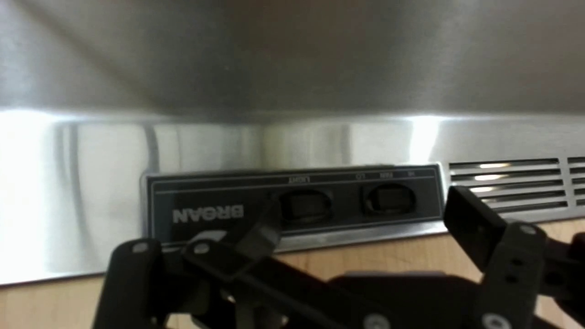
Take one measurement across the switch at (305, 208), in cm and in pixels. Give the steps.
Real size ~ 1.5 cm
Edges: (304, 190), (307, 223)
Size in the image = sqrt((307 - 304)**2 + (223 - 190)**2) = 33 px
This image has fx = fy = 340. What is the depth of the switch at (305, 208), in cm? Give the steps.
Depth = focal length * real size / size in the image = 340 * 1.5 / 33 = 15.5 cm
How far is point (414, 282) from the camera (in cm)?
9.3
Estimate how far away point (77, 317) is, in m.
0.128
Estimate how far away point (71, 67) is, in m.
0.113
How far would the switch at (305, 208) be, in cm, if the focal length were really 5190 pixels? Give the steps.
Depth = focal length * real size / size in the image = 5190 * 1.5 / 33 = 235.9 cm
